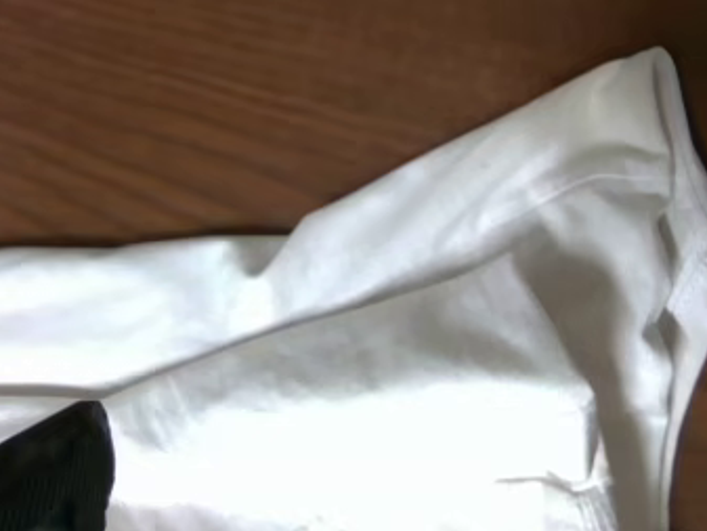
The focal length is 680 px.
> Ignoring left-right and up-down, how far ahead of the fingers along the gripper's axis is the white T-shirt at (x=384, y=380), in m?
The white T-shirt at (x=384, y=380): 0.130 m.
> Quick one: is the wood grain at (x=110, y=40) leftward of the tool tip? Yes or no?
Yes.
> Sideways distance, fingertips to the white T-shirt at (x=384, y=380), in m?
Maybe 0.013 m to the left.
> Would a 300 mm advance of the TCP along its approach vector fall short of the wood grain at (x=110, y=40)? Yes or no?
No.
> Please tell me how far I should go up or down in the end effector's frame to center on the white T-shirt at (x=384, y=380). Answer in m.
The gripper should go 0.088 m down.
